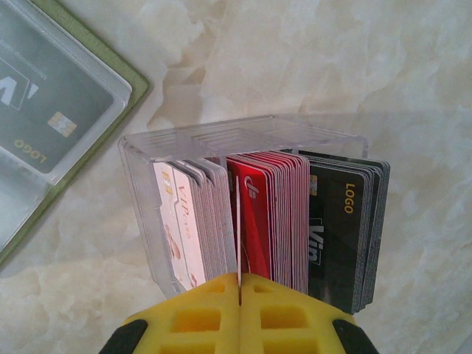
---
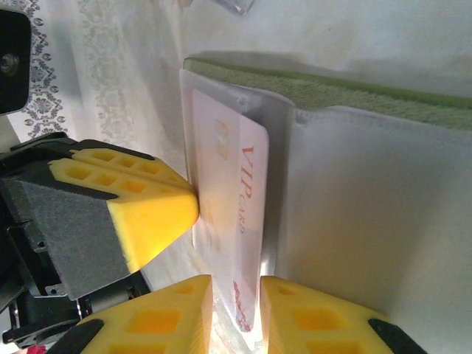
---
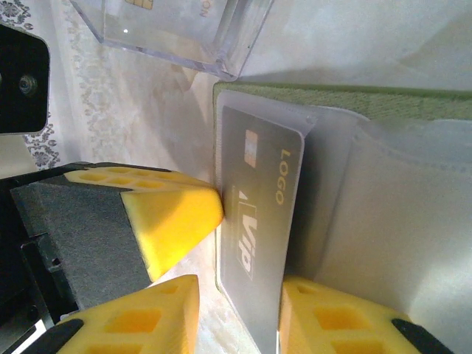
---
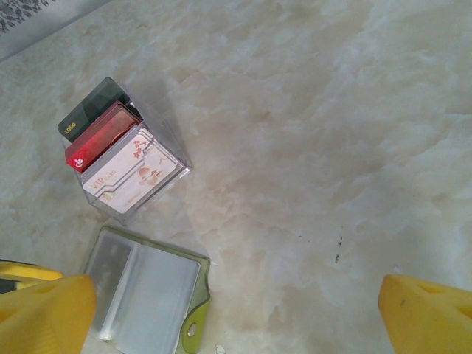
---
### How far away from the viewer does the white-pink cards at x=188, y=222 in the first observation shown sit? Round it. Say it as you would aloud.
fourteen centimetres

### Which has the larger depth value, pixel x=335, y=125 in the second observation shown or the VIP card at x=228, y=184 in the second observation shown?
the VIP card at x=228, y=184 in the second observation shown

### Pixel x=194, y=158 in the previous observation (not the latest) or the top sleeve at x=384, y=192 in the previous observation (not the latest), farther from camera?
pixel x=194, y=158 in the previous observation (not the latest)

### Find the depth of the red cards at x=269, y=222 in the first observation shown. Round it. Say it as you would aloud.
thirteen centimetres

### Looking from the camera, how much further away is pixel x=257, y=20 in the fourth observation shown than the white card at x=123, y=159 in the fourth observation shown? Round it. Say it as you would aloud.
six centimetres

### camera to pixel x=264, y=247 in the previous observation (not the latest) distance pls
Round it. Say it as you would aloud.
nine centimetres

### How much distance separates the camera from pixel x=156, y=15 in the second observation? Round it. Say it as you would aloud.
fifteen centimetres

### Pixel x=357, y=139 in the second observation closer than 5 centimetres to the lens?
no

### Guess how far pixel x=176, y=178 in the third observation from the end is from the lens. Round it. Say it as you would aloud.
fourteen centimetres

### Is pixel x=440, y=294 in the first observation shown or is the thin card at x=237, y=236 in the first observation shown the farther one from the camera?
pixel x=440, y=294 in the first observation shown

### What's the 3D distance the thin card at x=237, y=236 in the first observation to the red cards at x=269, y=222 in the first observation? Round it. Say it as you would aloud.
two centimetres

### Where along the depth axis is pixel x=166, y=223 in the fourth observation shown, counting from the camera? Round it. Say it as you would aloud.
thirty-one centimetres

